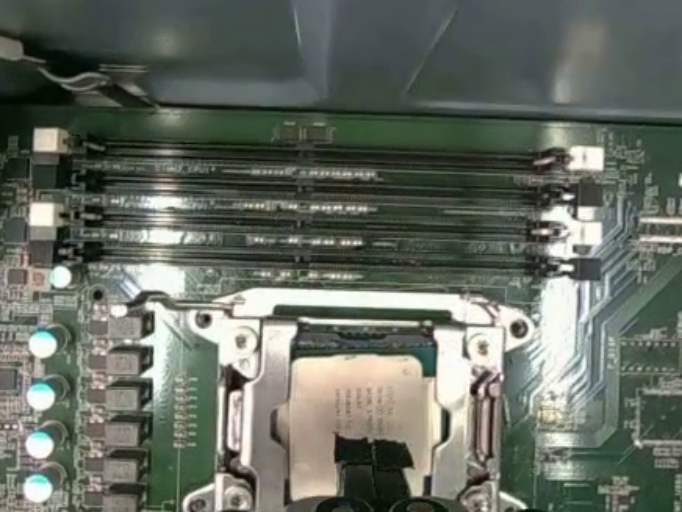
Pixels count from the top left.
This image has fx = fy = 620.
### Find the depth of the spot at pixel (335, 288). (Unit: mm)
Roughly 187 millimetres.

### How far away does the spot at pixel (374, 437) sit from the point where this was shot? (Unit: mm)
About 180 millimetres from the camera.

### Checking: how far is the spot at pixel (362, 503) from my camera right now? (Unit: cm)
It's about 11.9 centimetres away.

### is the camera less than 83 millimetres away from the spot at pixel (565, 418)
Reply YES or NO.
NO

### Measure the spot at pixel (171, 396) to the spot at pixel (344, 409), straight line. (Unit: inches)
roughly 2.1 inches

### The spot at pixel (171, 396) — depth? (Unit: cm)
It's about 18.8 centimetres away.

